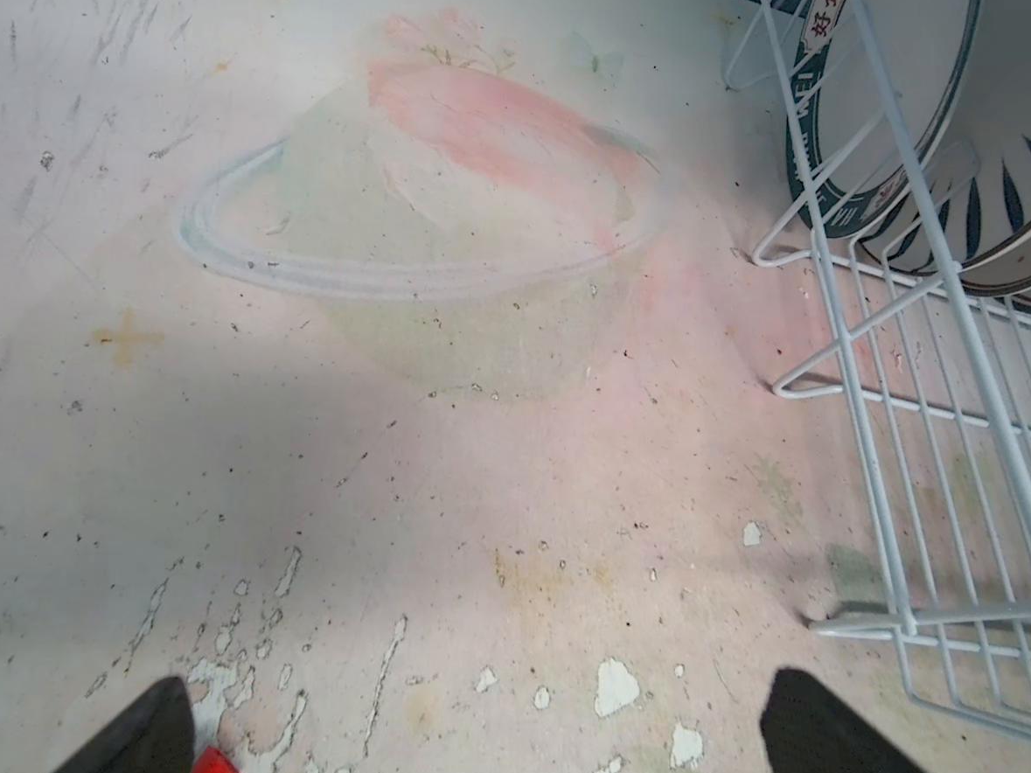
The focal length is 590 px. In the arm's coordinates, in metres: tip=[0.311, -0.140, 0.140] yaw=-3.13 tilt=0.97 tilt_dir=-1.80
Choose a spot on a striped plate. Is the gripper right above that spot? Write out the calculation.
Striped plate: pixel (1025, 168)
Where the gripper would land: (347, 687)
Error right in the picture: about 0.297 m
Error up in the picture: about 0.212 m
Picture right, in the arm's axes = (cos(yaw), sin(yaw)) = (cos(-3.13), sin(-3.13)) = (-1.000, -0.012)
Picture up, in the arm's axes = (-sin(yaw), cos(yaw)) = (0.012, -1.000)
Move = error right * picture right + error up * picture up = 0.297 * (-1.000, -0.012) + 0.212 * (0.012, -1.000) = (-0.294, -0.216) m
New position = tip + move = (0.311, -0.140) + (-0.294, -0.216) = (0.017, -0.356) m
Distance to move = sqrt((-0.294)^2 + (-0.216)^2) = 0.365 m
Lined up (within 0.02 m)? 0.365 >= 0.02, so no
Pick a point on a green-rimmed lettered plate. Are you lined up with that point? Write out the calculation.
Green-rimmed lettered plate: pixel (904, 13)
Where the gripper would land: (347, 687)
Error right in the picture: about 0.232 m
Error up in the picture: about 0.278 m
Picture right, in the arm's axes = (cos(yaw), sin(yaw)) = (cos(-3.13), sin(-3.13)) = (-1.000, -0.012)
Picture up, in the arm's axes = (-sin(yaw), cos(yaw)) = (0.012, -1.000)
Move = error right * picture right + error up * picture up = 0.232 * (-1.000, -0.012) + 0.278 * (0.012, -1.000) = (-0.229, -0.281) m
New position = tip + move = (0.311, -0.140) + (-0.229, -0.281) = (0.082, -0.421) m
Distance to move = sqrt((-0.229)^2 + (-0.281)^2) = 0.362 m
Lined up (within 0.02 m)? 0.362 >= 0.02, so no
